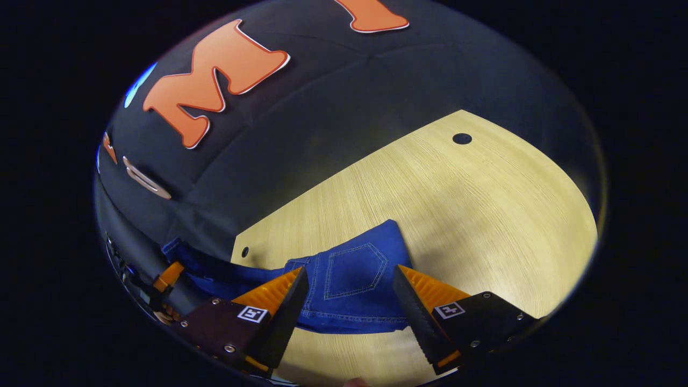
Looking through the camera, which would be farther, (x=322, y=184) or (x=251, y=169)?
(x=322, y=184)

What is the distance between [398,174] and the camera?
0.421 m

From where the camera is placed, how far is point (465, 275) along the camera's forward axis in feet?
0.616

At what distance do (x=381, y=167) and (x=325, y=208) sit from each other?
0.208 m

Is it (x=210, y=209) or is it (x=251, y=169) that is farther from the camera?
(x=210, y=209)

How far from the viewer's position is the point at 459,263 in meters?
0.207

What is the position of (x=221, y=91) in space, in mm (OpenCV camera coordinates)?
(-276, -269, 234)

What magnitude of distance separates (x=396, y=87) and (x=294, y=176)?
42.6 cm

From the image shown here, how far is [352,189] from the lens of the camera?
480mm

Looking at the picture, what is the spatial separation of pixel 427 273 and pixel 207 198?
2.365ft

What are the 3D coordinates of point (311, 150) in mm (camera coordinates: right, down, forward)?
(-95, -151, 459)

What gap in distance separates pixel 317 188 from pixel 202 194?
45.2 cm

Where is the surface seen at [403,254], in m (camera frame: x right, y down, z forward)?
(0.092, 0.102, 0.248)

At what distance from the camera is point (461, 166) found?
12.88 inches

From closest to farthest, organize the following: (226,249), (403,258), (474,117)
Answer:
(403,258) < (474,117) < (226,249)

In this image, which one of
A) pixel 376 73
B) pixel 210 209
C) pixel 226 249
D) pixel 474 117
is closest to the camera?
pixel 376 73

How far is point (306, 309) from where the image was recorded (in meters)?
0.246

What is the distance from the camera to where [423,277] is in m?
0.114

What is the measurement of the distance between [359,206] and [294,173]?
243mm

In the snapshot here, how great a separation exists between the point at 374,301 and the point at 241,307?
0.206 m

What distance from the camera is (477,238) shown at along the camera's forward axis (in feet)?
0.701

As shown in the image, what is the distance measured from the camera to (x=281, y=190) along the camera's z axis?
1.876 feet
